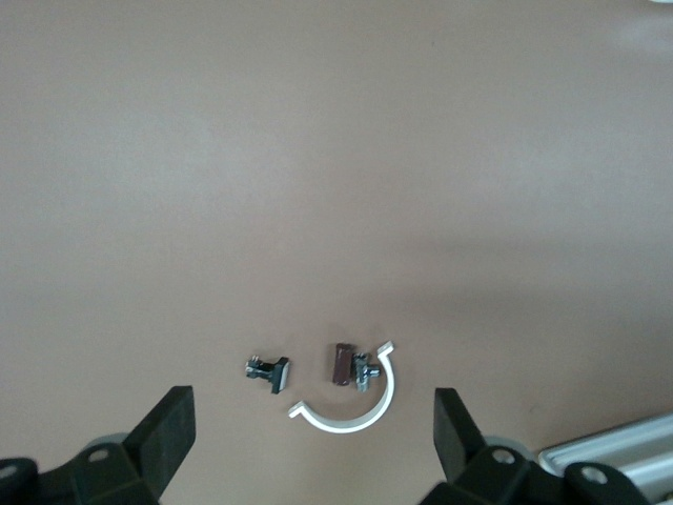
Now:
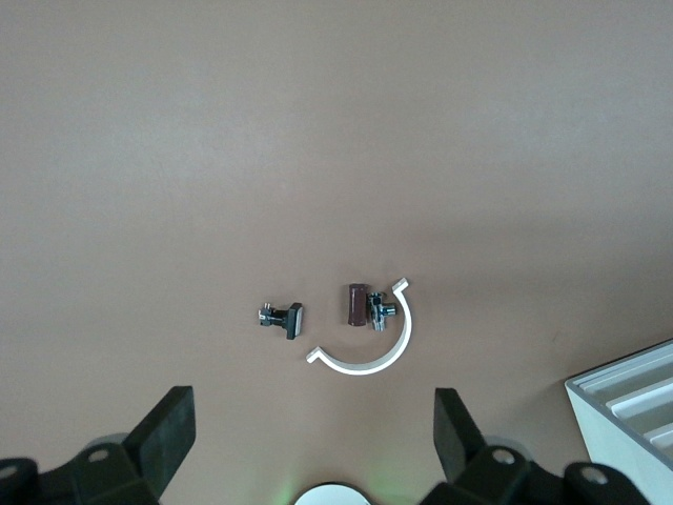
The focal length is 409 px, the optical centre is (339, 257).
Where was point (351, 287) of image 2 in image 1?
[338, 347]
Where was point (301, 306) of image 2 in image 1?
[288, 361]
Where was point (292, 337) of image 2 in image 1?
[277, 391]
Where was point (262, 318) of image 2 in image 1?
[249, 370]
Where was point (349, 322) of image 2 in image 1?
[333, 380]
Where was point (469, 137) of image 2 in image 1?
[461, 213]
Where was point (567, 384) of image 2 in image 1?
[541, 456]
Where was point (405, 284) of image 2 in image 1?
[390, 348]
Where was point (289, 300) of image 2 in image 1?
[277, 354]
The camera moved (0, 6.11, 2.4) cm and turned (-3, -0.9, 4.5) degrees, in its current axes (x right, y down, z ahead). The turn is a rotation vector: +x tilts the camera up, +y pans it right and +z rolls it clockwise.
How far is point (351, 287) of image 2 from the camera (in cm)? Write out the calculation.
In image 1: (338, 347)
Lens distortion: small
With the camera's turn undone = (338, 347) rotated by (3, 0.9, -4.5) degrees = (351, 324)
Parallax in y = 324 − 287 = 37 px
Pixels from centre = 324 − 257 = 67 px
Depth = (focal length × move down − pixels from centre × move ahead) / parallax = (409 × 6.11 − 67 × 2.4) / 37 = (2498.99 − 160.8) / 37 = 2338.19 / 37 = 63.2 cm
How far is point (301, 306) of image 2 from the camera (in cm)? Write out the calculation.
In image 1: (288, 361)
Lens distortion: small
With the camera's turn undone = (288, 361) rotated by (3, 0.9, -4.5) degrees = (302, 342)
Parallax in y = 342 − 306 = 36 px
Pixels from centre = 342 − 257 = 85 px
Depth = (focal length × move down − pixels from centre × move ahead) / parallax = (409 × 6.11 − 85 × 2.4) / 36 = (2498.99 − 204) / 36 = 2294.99 / 36 = 63.7 cm
